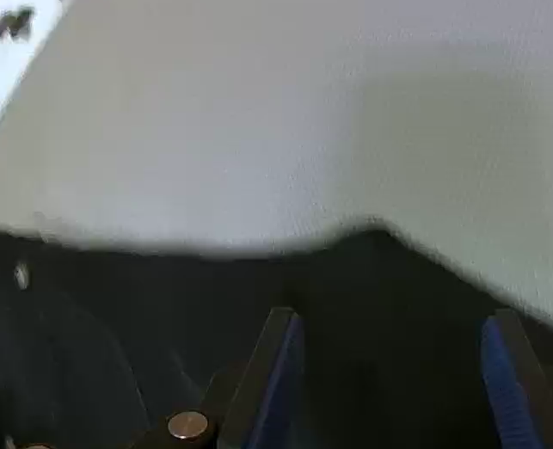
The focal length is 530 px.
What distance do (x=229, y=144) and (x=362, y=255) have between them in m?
0.115

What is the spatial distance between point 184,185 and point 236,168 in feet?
0.124

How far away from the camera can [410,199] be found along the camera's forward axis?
202 mm

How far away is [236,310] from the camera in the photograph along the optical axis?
21.1 cm

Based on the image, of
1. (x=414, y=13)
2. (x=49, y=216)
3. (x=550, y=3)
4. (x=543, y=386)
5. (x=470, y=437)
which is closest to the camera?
(x=543, y=386)

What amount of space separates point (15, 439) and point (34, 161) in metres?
0.260

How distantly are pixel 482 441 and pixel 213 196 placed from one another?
0.584 feet

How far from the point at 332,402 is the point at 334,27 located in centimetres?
19.3

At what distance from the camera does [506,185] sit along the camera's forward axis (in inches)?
7.08

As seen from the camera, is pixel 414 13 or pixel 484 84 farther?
pixel 414 13

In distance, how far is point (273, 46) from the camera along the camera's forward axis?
0.295 meters

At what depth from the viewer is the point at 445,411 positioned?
15.4 centimetres

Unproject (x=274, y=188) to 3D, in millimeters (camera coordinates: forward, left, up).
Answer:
(249, 1, 17)

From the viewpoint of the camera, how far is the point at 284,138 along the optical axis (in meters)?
0.258

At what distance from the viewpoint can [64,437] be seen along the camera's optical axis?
0.816 ft

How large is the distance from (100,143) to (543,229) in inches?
12.36

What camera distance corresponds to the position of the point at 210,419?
0.085 meters

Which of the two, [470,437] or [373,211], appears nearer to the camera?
[470,437]

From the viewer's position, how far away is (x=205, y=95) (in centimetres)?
31.5

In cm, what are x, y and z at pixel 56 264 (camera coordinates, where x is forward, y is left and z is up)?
(28.8, 12.8, -2.4)

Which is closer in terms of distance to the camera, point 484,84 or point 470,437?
point 470,437

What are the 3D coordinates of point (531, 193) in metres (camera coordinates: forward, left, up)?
(0.173, -0.090, 0.011)

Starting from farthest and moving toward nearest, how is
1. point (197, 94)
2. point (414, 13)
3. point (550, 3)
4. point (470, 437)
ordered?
point (197, 94), point (414, 13), point (550, 3), point (470, 437)
